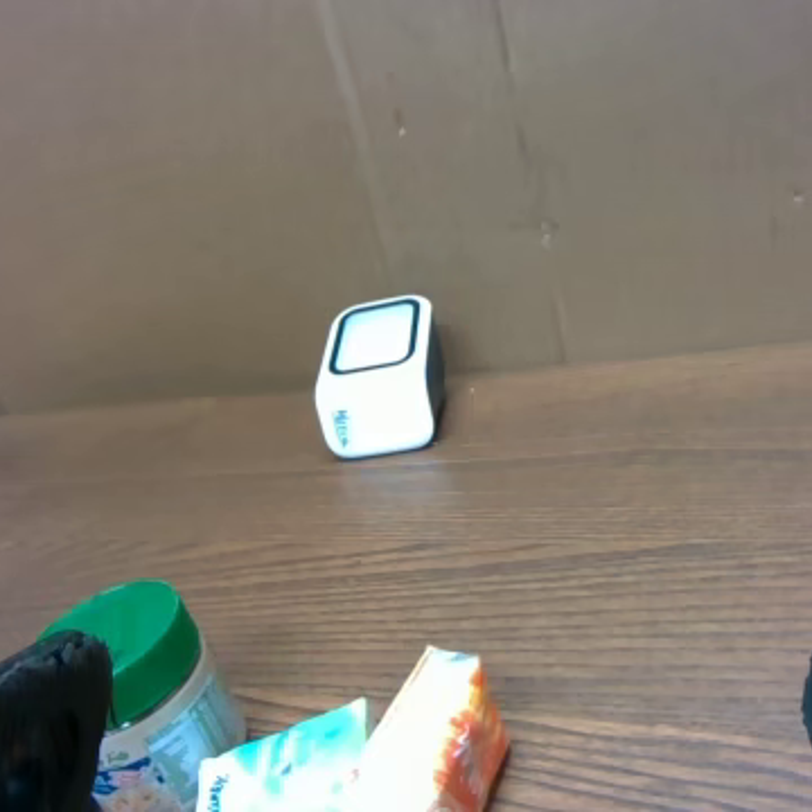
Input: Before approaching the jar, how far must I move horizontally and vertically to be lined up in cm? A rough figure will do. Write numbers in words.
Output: left: eleven centimetres, down: sixteen centimetres
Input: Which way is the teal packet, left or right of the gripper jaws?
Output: left
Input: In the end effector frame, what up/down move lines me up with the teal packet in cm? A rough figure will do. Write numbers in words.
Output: down: seventeen centimetres
